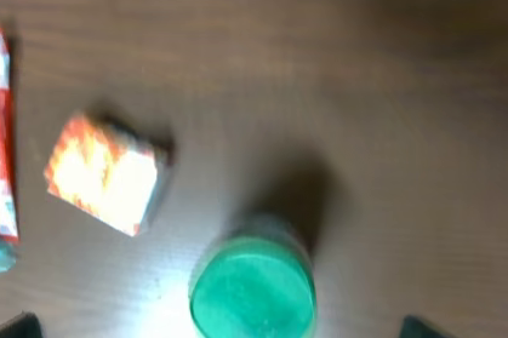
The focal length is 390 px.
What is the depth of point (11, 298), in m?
0.32
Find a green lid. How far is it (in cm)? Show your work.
Pixel: (252, 310)
Edges: (193, 288), (314, 308)
Span in pixels = √((314 - 193)² + (308 - 288)²) = 123 px
Physical span ≈ 5.7 cm
Depth = focal length × physical span / span in pixels = 390 × 5.7 / 123 = 18.1 cm
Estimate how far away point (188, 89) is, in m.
0.28
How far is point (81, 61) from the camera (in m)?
0.29
